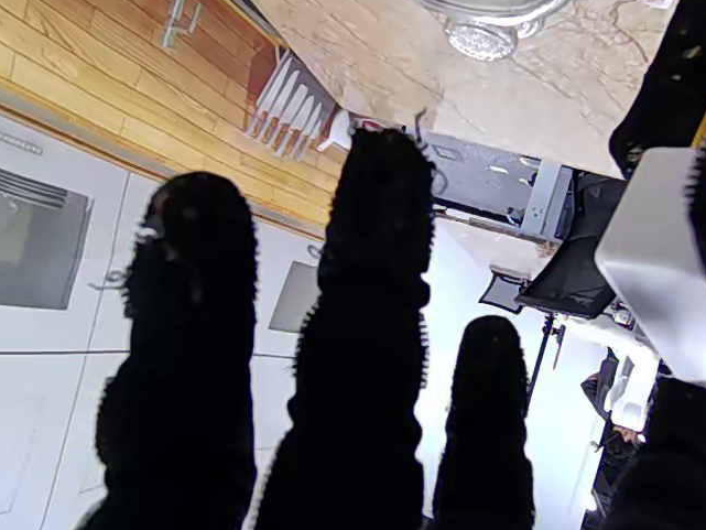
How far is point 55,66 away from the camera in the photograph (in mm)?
610

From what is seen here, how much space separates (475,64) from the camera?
65.5 cm

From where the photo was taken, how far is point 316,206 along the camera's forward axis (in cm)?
109.8

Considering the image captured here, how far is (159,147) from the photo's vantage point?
750mm

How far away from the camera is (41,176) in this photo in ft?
2.034

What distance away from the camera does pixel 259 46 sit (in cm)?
89.3

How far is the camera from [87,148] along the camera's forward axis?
66.1 centimetres

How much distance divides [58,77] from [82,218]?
144 millimetres

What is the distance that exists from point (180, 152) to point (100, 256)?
0.552 feet

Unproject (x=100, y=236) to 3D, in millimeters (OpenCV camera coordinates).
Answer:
(-274, -32, 698)

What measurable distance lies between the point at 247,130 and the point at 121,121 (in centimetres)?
23.1

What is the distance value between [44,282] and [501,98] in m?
0.551

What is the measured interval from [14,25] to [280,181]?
0.469 meters

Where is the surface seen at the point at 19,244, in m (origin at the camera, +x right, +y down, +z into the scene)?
(-0.315, -0.020, 0.612)

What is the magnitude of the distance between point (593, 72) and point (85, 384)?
64.5cm

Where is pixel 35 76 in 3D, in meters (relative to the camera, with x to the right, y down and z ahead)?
(-0.291, -0.175, 0.592)

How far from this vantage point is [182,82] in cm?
76.5

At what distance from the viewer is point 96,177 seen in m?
0.680
